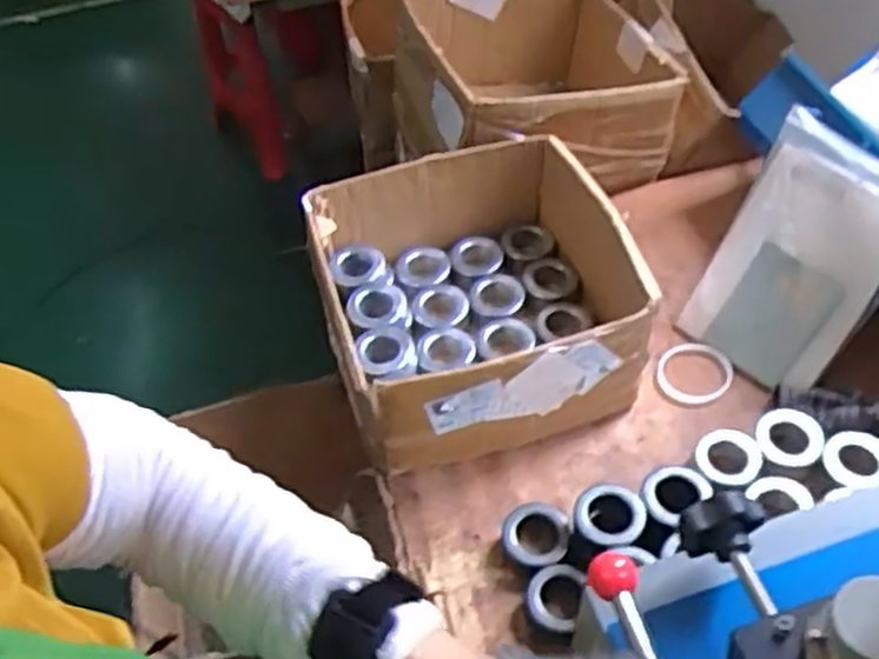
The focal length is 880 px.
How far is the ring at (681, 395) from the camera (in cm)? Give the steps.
Edge pixels: (654, 374), (734, 374)
True span ≈ 9.6 cm
Span in pixels = 734 − 654 = 80 px
Distance = focal length × true span ÷ span in pixels = 880 × 9.6 ÷ 80 = 105.6 cm
